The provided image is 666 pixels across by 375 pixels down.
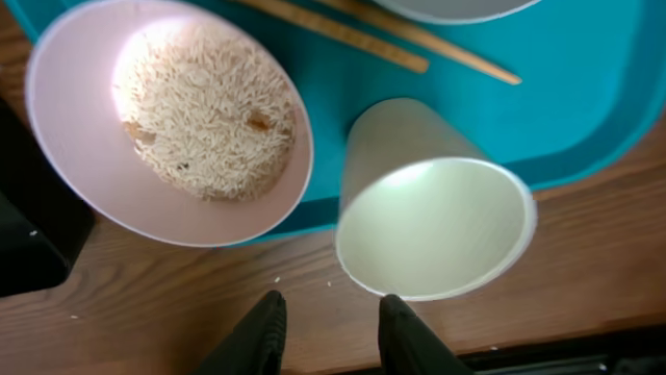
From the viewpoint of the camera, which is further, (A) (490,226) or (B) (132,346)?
(B) (132,346)

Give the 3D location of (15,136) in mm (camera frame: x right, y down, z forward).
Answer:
(-176, -29, 185)

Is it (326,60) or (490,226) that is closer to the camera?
(490,226)

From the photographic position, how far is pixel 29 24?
0.503ft

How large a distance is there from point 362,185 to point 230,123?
92mm

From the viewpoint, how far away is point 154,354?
1.079ft

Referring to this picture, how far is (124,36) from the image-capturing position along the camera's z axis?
145 mm

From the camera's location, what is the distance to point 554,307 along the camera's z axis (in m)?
0.31

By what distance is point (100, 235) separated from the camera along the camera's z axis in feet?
0.80

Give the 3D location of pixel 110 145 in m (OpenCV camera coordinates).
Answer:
(-0.116, -0.023, 0.175)

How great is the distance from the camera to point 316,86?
18.5 centimetres

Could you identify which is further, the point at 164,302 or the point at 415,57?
the point at 164,302

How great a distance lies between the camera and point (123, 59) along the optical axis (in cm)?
15.6

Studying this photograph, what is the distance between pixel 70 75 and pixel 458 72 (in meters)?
0.18

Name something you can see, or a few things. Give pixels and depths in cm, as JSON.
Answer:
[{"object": "pink bowl", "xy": [62, 156], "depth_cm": 15.3}, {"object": "upright white cup", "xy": [437, 225], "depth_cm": 15.7}]

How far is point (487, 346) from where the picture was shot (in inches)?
13.39

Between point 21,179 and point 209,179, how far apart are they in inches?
3.90

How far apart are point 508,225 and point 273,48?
0.14 meters
